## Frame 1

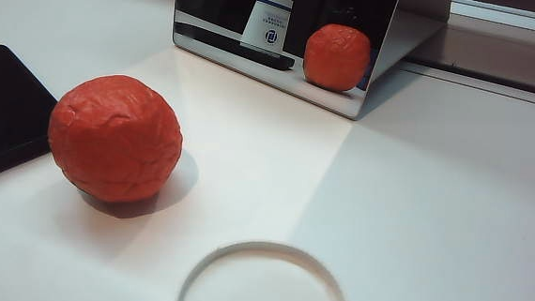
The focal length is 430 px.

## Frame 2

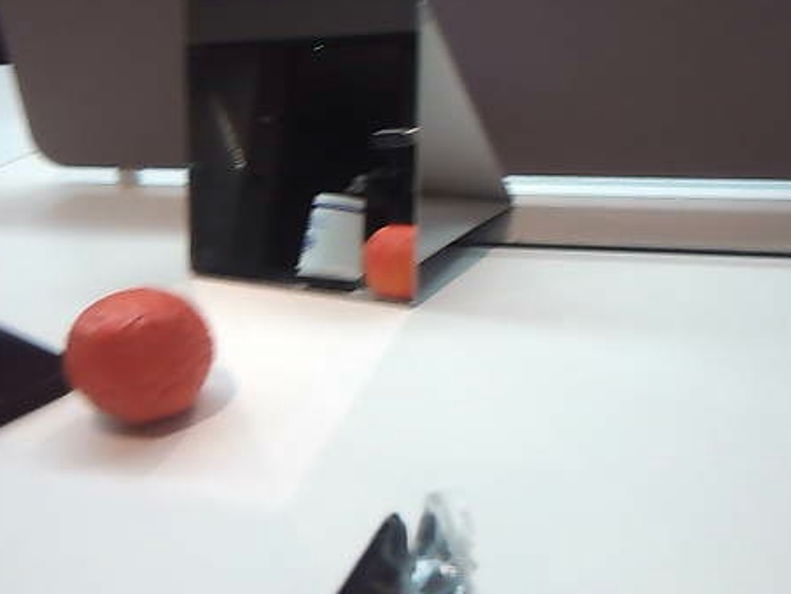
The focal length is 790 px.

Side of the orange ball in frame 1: left.
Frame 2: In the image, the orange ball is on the left.
